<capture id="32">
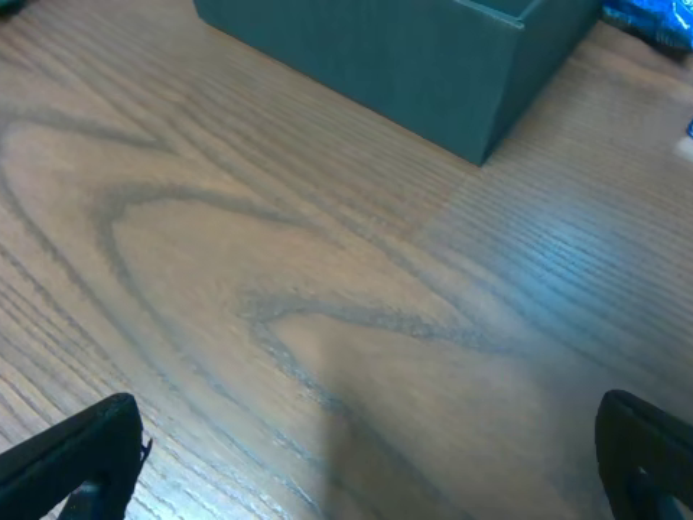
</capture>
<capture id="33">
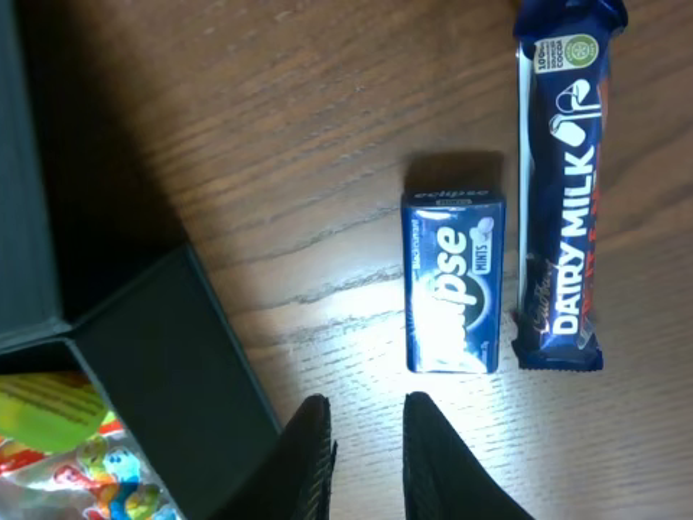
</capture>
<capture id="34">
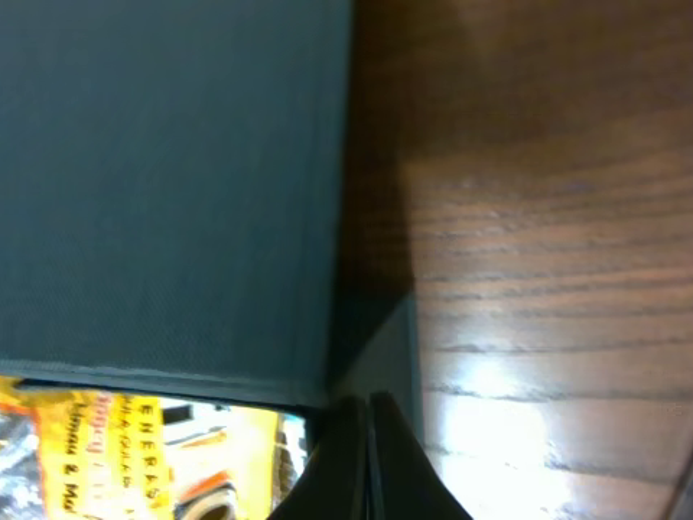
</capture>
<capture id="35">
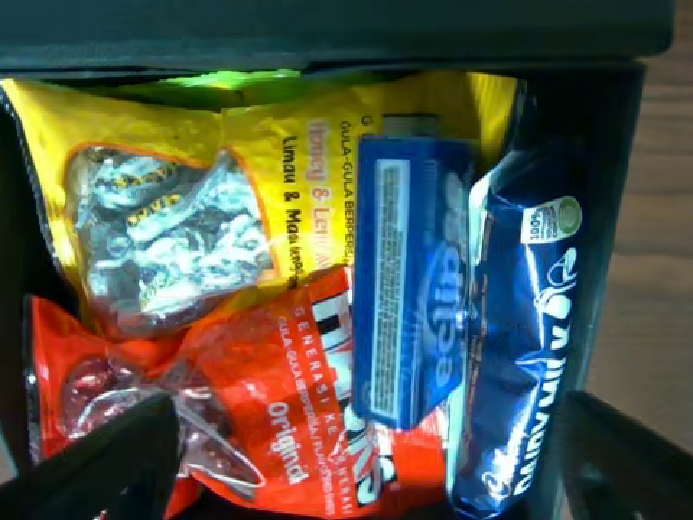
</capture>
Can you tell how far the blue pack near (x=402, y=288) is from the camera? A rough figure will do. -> 12 cm.
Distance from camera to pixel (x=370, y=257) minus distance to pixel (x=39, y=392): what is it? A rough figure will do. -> -5 cm.
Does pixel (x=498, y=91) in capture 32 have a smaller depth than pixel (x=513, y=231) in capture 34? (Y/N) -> N.
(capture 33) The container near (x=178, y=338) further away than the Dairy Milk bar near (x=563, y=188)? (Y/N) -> Y.
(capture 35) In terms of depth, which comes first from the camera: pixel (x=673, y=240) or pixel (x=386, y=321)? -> Pixel (x=386, y=321).
